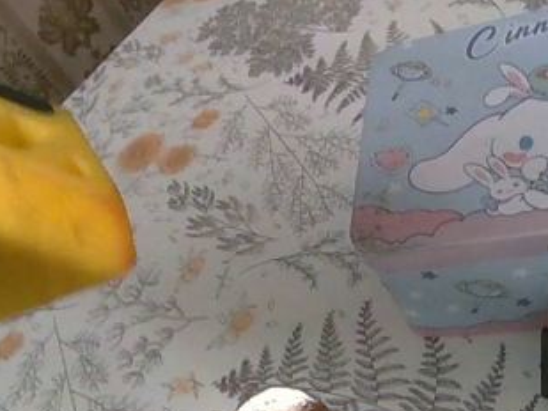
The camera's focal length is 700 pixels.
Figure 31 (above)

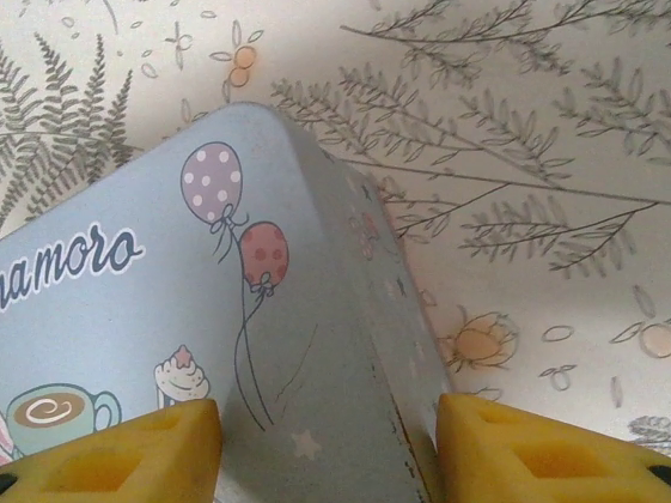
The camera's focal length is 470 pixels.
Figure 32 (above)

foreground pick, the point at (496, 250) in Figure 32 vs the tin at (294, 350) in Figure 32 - the tin at (294, 350) in Figure 32
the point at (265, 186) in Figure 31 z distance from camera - 44cm
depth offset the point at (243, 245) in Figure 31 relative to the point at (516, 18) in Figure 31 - 9cm
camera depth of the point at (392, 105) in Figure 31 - 32cm
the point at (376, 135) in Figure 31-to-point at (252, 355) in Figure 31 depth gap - 5cm
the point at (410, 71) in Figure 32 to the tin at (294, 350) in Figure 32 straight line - 11cm
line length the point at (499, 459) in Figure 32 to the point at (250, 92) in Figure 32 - 16cm
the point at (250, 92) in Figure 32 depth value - 18cm
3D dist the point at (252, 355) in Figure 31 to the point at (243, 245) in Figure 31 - 8cm
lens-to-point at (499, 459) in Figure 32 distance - 7cm
